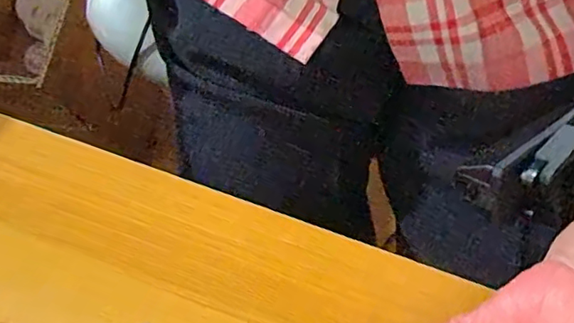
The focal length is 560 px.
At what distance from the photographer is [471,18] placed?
27.9cm

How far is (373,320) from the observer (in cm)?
26.7

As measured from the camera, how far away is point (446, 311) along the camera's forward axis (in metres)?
0.257

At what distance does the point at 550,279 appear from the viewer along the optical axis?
230mm

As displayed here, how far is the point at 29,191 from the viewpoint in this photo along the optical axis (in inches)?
11.75

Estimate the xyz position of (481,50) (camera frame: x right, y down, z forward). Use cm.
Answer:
(10.1, -5.8, 29.0)

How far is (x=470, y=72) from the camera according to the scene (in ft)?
1.000

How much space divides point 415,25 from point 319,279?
0.449 ft

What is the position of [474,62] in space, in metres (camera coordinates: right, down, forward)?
(0.099, -0.053, 0.296)

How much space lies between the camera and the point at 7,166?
30.1 centimetres

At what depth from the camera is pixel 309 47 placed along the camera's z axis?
1.036 feet

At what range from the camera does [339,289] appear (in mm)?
276

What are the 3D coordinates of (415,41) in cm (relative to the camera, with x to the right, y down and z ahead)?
(6.8, -6.3, 29.6)
